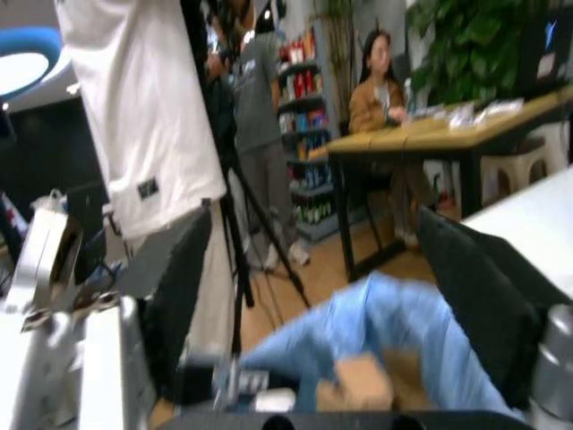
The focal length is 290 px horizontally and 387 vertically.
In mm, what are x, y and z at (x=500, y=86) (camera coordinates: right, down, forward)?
(1531, -691, 2056)

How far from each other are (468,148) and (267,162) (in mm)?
1614

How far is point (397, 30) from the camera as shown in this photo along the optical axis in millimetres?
3063

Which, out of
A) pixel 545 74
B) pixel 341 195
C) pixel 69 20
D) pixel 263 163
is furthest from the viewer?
pixel 263 163

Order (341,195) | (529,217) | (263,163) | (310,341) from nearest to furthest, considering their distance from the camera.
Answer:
1. (310,341)
2. (529,217)
3. (341,195)
4. (263,163)

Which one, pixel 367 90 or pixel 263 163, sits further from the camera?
pixel 263 163

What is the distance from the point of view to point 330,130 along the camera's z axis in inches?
104.78

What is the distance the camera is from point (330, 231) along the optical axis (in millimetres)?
2865

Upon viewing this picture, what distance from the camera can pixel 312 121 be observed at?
9.025 feet

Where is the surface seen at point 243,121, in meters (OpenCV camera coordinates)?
(-0.337, -0.560, 2.290)

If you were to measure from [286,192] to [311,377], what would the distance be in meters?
2.268

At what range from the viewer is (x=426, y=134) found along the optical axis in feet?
4.019

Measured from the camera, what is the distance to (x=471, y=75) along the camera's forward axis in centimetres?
214.3

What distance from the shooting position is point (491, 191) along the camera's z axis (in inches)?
76.32

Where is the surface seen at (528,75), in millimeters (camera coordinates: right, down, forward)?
(1030, -446, 1226)

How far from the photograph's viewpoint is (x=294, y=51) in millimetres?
2666

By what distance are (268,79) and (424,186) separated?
132.1 centimetres

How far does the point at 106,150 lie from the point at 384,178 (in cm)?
181.5

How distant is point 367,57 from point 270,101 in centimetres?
77.5

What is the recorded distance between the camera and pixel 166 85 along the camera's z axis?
2.248 feet

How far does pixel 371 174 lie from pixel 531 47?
40.97 inches

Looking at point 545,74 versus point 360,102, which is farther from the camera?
point 360,102

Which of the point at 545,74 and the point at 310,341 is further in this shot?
the point at 545,74
